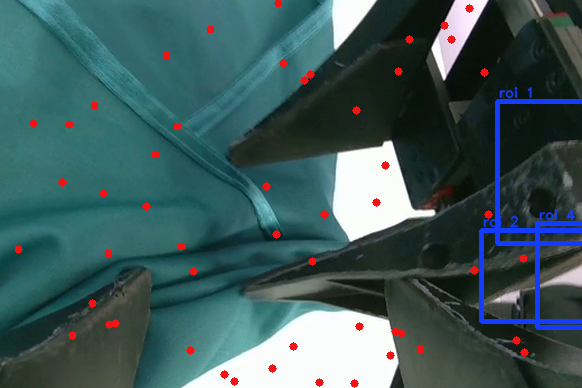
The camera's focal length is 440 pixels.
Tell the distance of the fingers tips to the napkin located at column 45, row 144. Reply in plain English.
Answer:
About 3 in from the napkin located at column 45, row 144.
